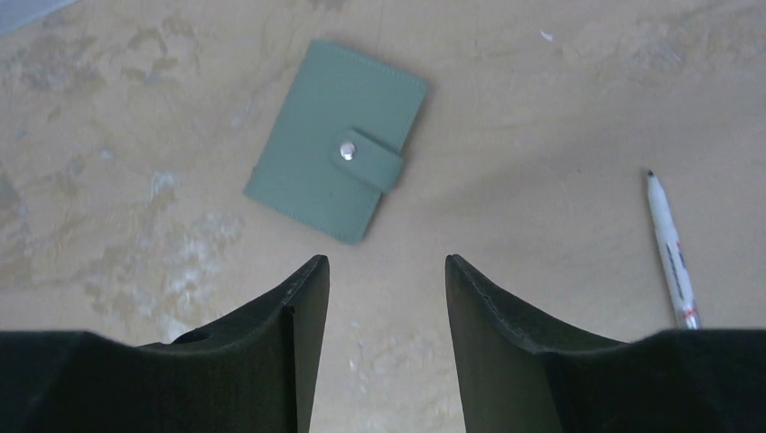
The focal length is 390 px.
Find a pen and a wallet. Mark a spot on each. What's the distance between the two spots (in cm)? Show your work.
Pen: pixel (677, 274), depth ~ 21.4 cm
Wallet: pixel (328, 167), depth ~ 23.3 cm
Difference in the image plane ~ 20.5 cm
Depth difference = 23.3 - 21.4 = 1.9 cm
Total distance = sqrt(difference in the image plane**2 + depth difference**2) = sqrt(20.5**2 + 1.9**2) = 20.6 cm
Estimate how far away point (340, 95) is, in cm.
23.4
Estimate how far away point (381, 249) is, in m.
0.240
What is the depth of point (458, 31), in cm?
23.4
